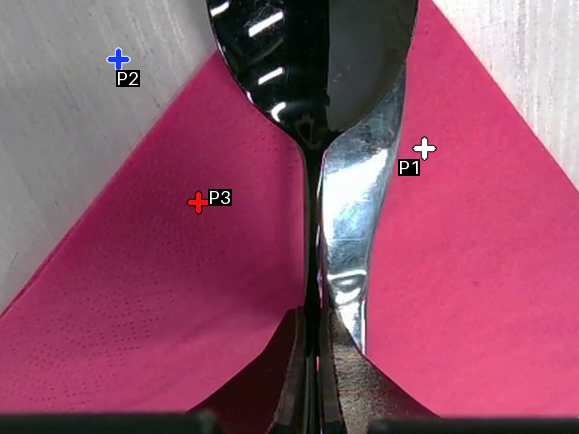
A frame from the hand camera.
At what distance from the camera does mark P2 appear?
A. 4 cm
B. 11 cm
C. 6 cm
B. 11 cm

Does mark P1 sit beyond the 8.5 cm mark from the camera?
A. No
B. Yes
B. Yes

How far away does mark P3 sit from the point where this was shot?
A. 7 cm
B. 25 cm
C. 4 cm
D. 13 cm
D. 13 cm

